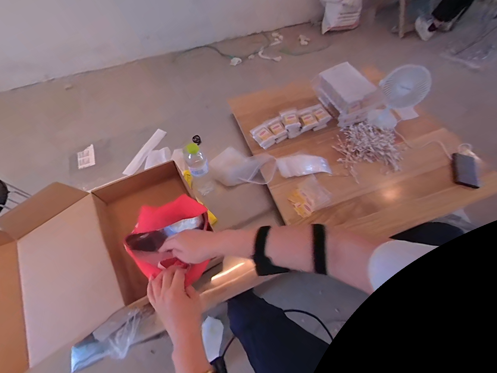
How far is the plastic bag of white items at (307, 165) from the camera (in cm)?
75.7
